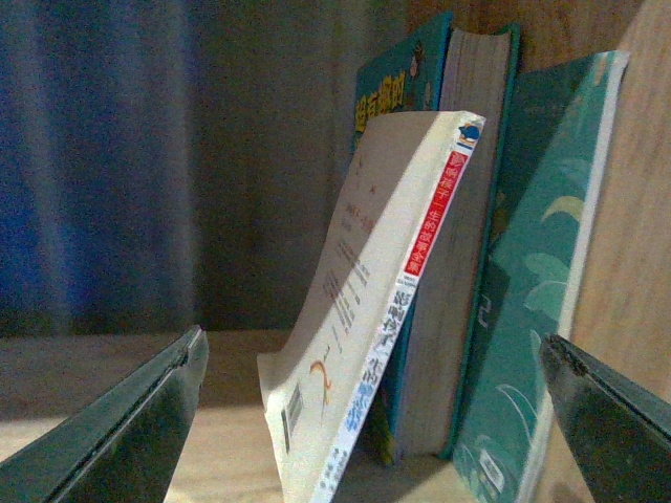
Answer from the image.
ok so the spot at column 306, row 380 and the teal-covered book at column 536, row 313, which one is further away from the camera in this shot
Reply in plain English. The spot at column 306, row 380, it's more distant.
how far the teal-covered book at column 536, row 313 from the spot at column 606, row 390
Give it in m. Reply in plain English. ~0.107 m
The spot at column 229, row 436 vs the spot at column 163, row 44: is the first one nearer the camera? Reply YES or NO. YES
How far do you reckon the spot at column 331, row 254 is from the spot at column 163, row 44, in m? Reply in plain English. Around 0.317 m.
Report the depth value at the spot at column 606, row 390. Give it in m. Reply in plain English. 0.080 m.
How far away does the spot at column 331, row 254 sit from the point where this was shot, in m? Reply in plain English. 0.260 m, roughly.
